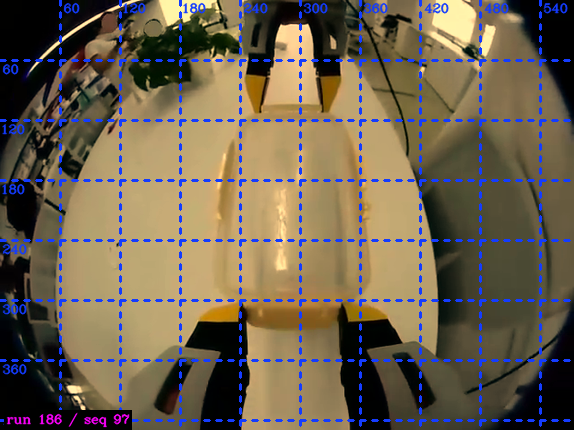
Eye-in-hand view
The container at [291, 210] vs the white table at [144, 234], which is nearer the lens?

the container

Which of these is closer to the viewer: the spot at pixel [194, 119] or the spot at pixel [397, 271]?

the spot at pixel [397, 271]

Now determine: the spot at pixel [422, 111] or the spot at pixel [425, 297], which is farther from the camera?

the spot at pixel [422, 111]

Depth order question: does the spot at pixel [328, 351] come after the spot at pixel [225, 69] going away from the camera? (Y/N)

N

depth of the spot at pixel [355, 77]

41.4 centimeters

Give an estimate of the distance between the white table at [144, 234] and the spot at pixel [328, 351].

36.5 centimeters

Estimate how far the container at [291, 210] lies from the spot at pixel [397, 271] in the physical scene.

17.2 centimeters

